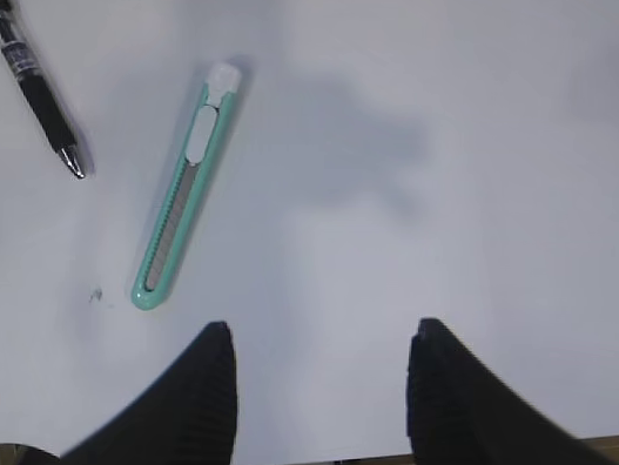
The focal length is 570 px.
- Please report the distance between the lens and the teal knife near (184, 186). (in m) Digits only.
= 0.283
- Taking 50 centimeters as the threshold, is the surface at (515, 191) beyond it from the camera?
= no
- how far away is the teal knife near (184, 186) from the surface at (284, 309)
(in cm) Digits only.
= 7.9
